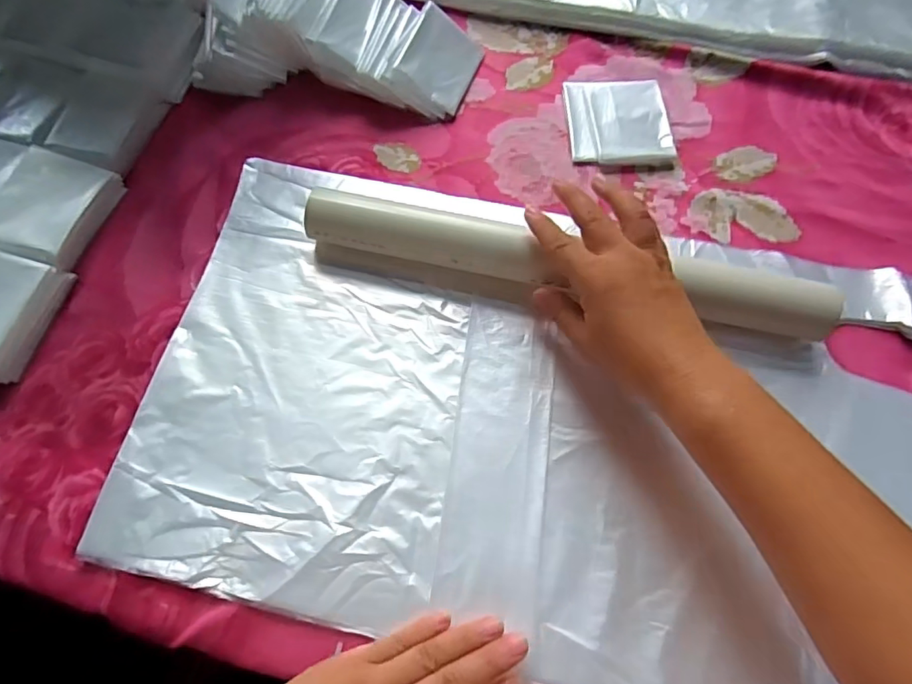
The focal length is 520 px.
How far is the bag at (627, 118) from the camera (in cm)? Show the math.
Endpoints: (567, 123), (670, 124)
Real size ≈ 8.7 cm
Size in the image = √((670 − 567)² + (124 − 123)²) = 103 px
Depth = focal length × real size / size in the image = 520 × 8.7 / 103 = 43.9 cm
